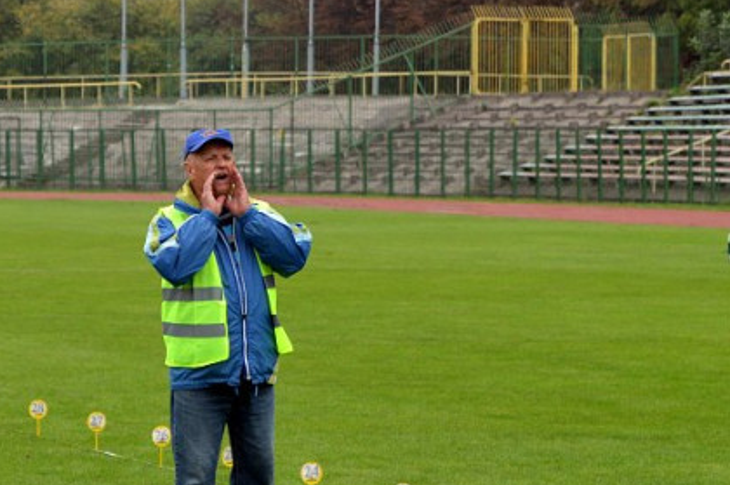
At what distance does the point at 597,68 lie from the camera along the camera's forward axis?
72.1 meters

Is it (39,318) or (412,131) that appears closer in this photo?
(39,318)

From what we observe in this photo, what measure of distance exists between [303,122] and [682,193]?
1948cm

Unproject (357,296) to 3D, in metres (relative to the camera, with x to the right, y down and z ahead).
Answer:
(-0.10, 0.68, 25.16)

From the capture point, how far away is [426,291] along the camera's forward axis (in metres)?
26.1

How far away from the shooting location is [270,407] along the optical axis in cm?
957

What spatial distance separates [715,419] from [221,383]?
20.6 ft

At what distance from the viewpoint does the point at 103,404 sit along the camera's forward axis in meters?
15.4

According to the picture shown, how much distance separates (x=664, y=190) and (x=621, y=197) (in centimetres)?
143

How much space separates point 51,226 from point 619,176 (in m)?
18.5

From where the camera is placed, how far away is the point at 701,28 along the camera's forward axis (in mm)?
71563

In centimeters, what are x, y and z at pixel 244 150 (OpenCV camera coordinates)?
(-425, -324, 6992)

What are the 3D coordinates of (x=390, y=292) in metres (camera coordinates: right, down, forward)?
(0.32, 0.65, 25.75)

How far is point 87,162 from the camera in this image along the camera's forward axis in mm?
72620

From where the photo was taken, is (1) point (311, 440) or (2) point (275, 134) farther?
(2) point (275, 134)

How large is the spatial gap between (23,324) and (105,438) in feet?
26.8

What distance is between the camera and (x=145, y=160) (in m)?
71.1

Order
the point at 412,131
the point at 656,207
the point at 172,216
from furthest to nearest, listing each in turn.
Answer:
the point at 412,131
the point at 656,207
the point at 172,216

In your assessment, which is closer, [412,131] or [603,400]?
[603,400]

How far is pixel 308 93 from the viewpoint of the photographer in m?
75.9

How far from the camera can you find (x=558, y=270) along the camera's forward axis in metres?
30.1

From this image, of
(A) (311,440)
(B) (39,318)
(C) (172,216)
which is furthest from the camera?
(B) (39,318)

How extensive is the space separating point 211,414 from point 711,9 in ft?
228
